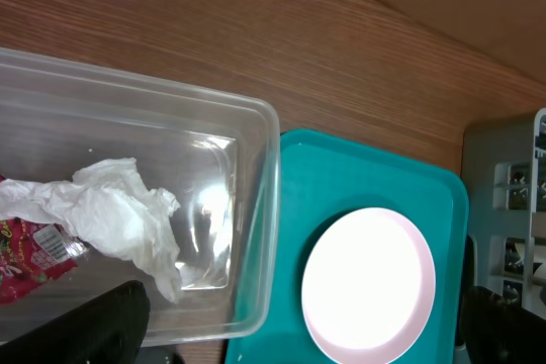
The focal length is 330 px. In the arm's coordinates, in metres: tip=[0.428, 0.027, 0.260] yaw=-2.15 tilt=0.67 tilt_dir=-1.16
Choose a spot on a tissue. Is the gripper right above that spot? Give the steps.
Tissue: at (104, 206)
Spot straight below the gripper: (203, 237)
Offset right in the picture ~ -0.082 m
Offset up in the picture ~ 0.029 m
Picture right, in the arm's axes = (cos(yaw), sin(yaw)) = (cos(-2.15), sin(-2.15)) = (-0.547, -0.837)
Picture up, in the arm's axes = (-sin(yaw), cos(yaw)) = (0.837, -0.547)
Move = offset right * picture right + offset up * picture up = -0.082 * (-0.547, -0.837) + 0.029 * (0.837, -0.547) = (0.069, 0.053) m
Target = tip + move = (0.428, 0.027) + (0.069, 0.053) = (0.497, 0.080) m
Distance to move = sqrt(0.069**2 + 0.053**2) = 0.087 m
Lined up (within 0.02 m)? 0.087 >= 0.02, so no
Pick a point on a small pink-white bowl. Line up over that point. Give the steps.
Small pink-white bowl: at (369, 274)
Spot straight below the gripper: (203, 237)
Offset right in the picture ~ 0.200 m
Offset up in the picture ~ -0.050 m
Picture right, in the arm's axes = (cos(yaw), sin(yaw)) = (cos(-2.15), sin(-2.15)) = (-0.547, -0.837)
Picture up, in the arm's axes = (-sin(yaw), cos(yaw)) = (0.837, -0.547)
Move = offset right * picture right + offset up * picture up = 0.200 * (-0.547, -0.837) + (-0.050) * (0.837, -0.547) = (-0.151, -0.140) m
Target = tip + move = (0.428, 0.027) + (-0.151, -0.140) = (0.277, -0.113) m
Distance to move = sqrt((-0.151)**2 + (-0.140)**2) = 0.206 m
Lined up before the move (within 0.02 m)? 0.206 >= 0.02, so no
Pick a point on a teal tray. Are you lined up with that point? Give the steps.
Teal tray: at (342, 176)
Spot straight below the gripper: (203, 237)
Offset right in the picture ~ 0.161 m
Offset up in the picture ~ 0.071 m
Picture right, in the arm's axes = (cos(yaw), sin(yaw)) = (cos(-2.15), sin(-2.15)) = (-0.547, -0.837)
Picture up, in the arm's axes = (-sin(yaw), cos(yaw)) = (0.837, -0.547)
Move = offset right * picture right + offset up * picture up = 0.161 * (-0.547, -0.837) + 0.071 * (0.837, -0.547) = (-0.029, -0.174) m
Target = tip + move = (0.428, 0.027) + (-0.029, -0.174) = (0.399, -0.147) m
Distance to move = sqrt((-0.029)**2 + (-0.174)**2) = 0.176 m
Lined up (within 0.02 m)? 0.176 >= 0.02, so no
